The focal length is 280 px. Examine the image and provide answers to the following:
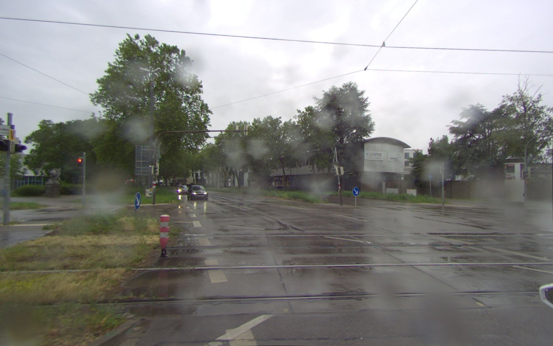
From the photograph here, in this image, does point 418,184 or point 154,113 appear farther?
point 418,184

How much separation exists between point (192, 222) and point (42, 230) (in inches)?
167

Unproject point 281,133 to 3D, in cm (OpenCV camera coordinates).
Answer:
(58, -784, 5570)

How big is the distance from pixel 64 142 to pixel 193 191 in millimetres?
35260

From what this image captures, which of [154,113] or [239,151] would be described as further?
[239,151]

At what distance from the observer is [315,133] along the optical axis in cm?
4049

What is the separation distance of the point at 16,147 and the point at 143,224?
5689 mm

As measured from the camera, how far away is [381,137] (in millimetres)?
49844

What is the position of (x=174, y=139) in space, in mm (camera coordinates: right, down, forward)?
(-13092, -4252, 35579)

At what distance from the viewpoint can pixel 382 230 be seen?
29.8ft

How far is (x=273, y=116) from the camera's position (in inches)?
2035

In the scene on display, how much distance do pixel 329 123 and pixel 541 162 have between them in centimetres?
2664

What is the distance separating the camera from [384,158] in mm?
49644

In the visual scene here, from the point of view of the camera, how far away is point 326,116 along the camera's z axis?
4708cm

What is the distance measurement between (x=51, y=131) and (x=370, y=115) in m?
53.0

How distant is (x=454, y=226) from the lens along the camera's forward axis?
10.1 m

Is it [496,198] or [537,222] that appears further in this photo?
[496,198]

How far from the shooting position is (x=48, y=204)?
17.4m

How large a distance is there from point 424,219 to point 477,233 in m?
3.00

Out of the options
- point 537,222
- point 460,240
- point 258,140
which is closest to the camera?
point 460,240

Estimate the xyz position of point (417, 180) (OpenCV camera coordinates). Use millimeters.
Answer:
(18636, 728, 38168)

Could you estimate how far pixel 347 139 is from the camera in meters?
45.7

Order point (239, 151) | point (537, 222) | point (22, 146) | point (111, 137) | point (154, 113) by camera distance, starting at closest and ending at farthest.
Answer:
point (22, 146)
point (537, 222)
point (154, 113)
point (111, 137)
point (239, 151)
